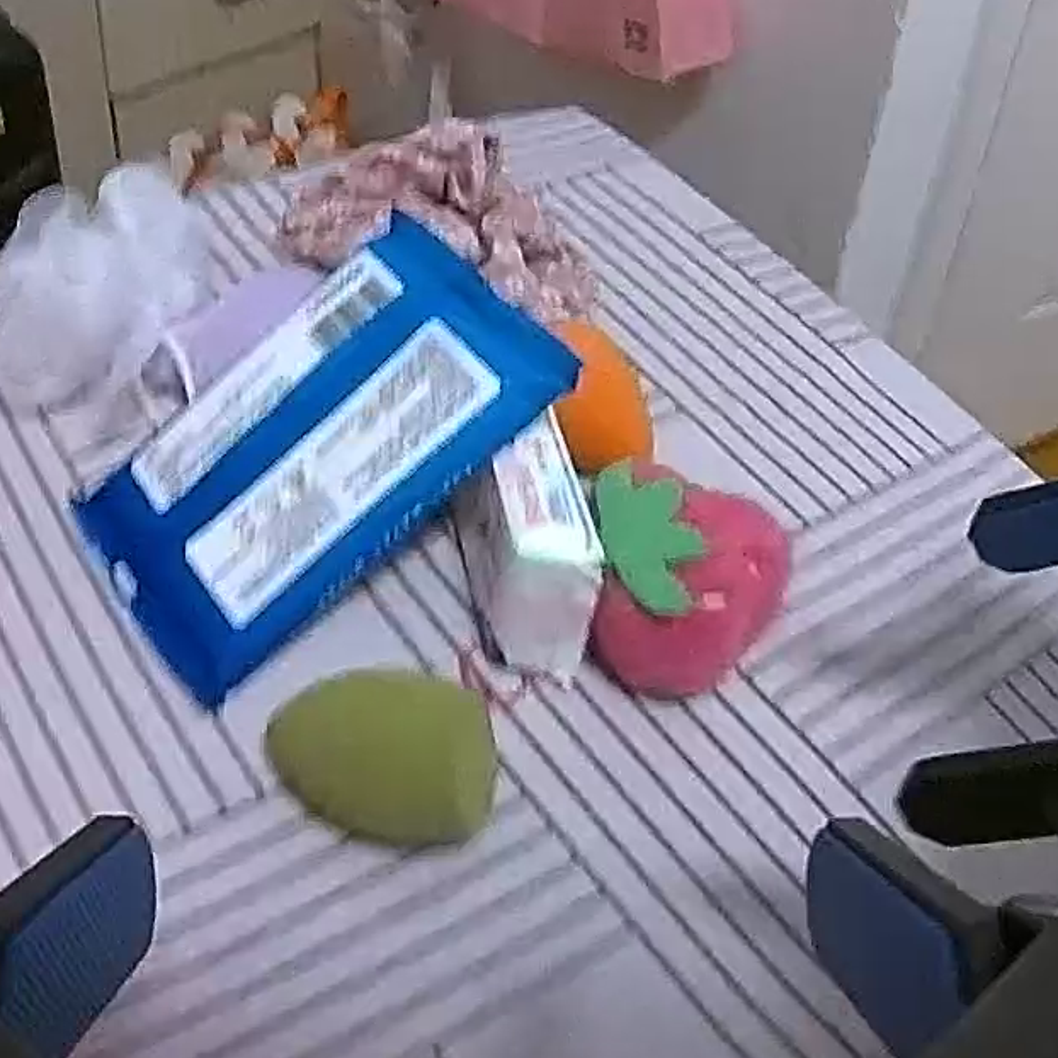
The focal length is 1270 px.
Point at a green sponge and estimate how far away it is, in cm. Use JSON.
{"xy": [383, 761], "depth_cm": 28.1}
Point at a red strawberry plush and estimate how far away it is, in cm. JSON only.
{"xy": [698, 582], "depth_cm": 31.2}
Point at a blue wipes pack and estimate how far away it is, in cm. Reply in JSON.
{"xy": [324, 472], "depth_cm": 32.3}
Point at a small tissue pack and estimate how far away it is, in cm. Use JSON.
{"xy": [536, 548], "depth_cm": 30.3}
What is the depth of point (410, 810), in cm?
28.0
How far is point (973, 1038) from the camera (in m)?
0.077
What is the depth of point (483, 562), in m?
0.329
